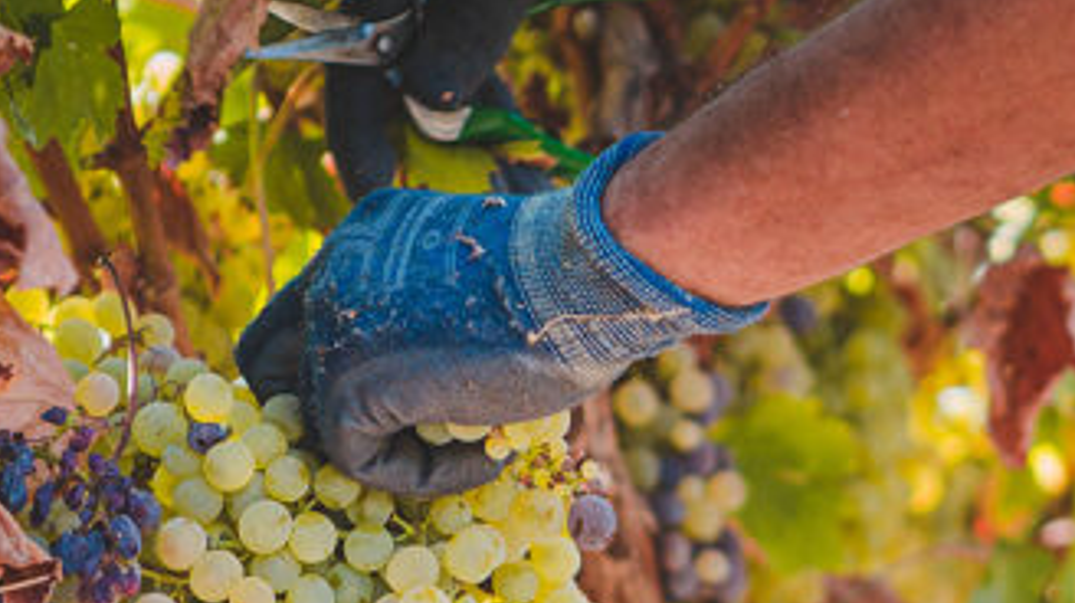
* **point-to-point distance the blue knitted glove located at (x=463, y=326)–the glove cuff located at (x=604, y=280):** 0.05 metres
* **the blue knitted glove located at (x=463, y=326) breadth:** 0.10 metres
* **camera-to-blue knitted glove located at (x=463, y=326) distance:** 1.23 metres
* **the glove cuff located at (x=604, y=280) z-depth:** 1.22 metres
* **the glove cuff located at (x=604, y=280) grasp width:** 0.08 metres
